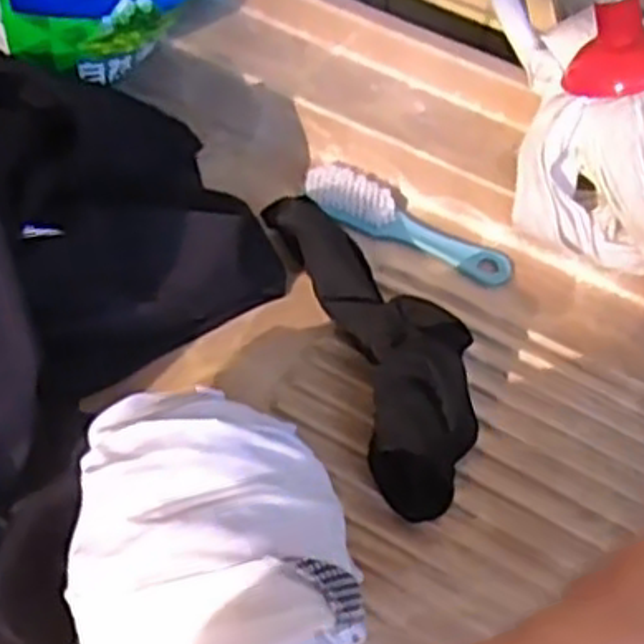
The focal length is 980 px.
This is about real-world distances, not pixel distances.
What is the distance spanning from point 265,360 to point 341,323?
54 mm

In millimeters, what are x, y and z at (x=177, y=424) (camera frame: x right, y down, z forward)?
(-71, 51, 486)

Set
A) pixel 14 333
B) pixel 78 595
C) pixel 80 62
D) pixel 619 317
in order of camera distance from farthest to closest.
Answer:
pixel 80 62, pixel 619 317, pixel 14 333, pixel 78 595

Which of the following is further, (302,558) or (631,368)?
(631,368)

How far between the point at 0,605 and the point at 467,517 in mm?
256

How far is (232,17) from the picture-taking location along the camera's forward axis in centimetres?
79.6

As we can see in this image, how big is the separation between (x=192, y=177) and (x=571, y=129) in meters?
0.271

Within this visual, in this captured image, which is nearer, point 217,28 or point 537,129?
point 537,129

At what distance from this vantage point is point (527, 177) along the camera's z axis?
25.64 inches

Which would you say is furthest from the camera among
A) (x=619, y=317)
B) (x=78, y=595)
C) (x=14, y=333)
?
(x=619, y=317)

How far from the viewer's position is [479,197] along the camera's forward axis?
71.8cm

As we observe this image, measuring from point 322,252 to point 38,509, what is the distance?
249 mm

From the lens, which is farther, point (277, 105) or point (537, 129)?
point (277, 105)

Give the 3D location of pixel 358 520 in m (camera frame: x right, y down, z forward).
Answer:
(0.021, 0.113, 0.549)

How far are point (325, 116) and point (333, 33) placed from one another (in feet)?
0.255

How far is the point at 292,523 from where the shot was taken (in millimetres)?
471

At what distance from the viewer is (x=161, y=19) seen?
2.439ft

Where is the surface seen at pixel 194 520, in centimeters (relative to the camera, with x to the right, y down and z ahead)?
(-5.8, 9.1, 44.7)

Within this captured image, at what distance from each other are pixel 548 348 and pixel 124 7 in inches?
14.82

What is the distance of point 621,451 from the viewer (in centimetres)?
59.3

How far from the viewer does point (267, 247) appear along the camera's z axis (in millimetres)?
663

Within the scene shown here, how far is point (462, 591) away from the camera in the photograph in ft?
1.727

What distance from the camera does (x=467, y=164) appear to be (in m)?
0.708
